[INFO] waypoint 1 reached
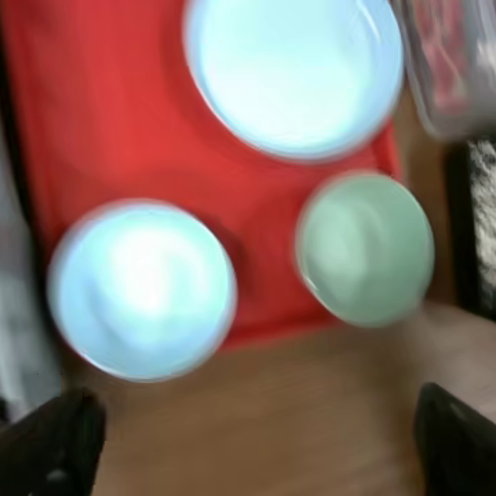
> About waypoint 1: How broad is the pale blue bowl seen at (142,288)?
12.3 centimeters.
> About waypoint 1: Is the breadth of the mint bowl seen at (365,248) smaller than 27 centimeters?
Yes.
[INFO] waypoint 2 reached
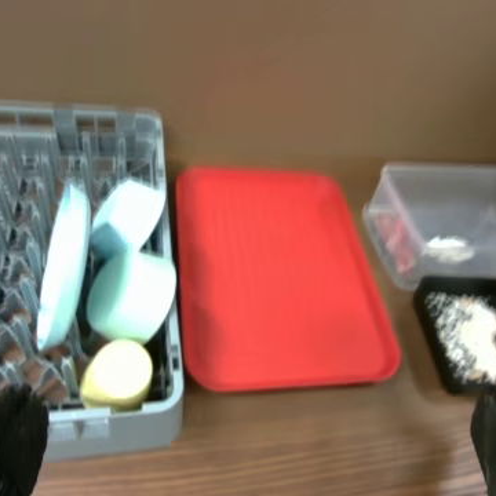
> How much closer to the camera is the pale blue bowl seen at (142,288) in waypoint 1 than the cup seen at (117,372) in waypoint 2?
10.0 centimeters.
